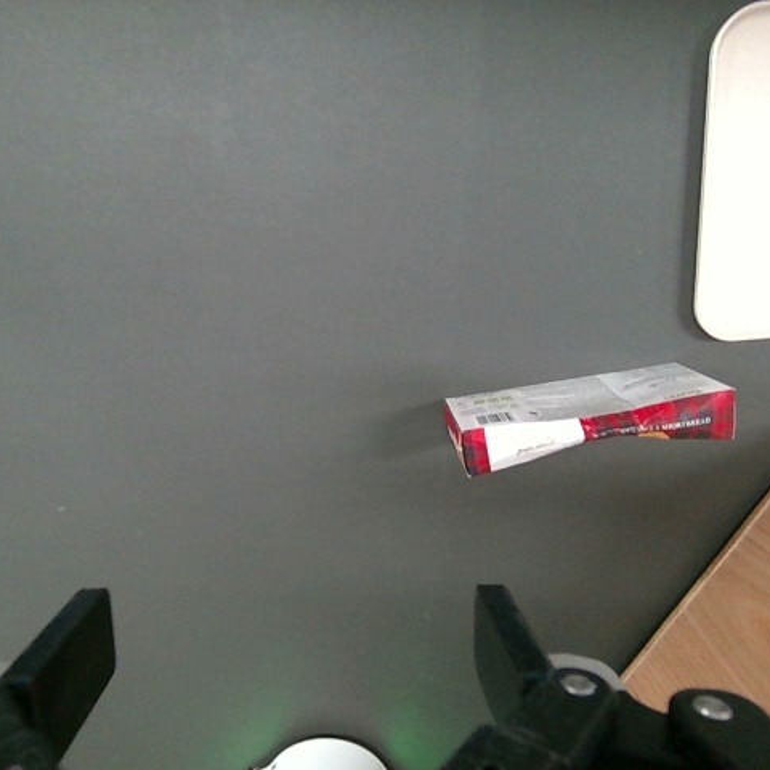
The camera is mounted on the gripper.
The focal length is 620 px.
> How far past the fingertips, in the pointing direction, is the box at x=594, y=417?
The box at x=594, y=417: 0.314 m.
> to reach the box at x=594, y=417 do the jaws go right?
Yes
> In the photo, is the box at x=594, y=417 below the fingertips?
No.
